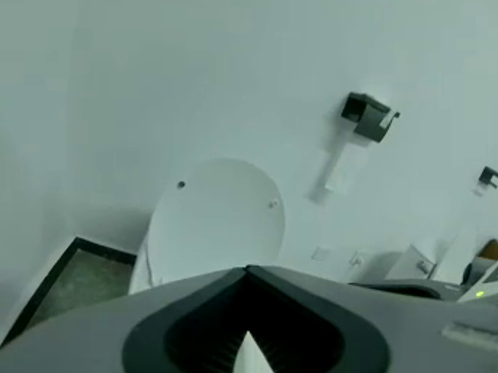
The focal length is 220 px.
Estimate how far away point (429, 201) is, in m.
0.94
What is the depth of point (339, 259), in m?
1.06
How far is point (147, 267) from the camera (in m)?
0.55
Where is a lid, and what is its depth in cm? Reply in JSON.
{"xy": [217, 218], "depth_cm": 56.2}
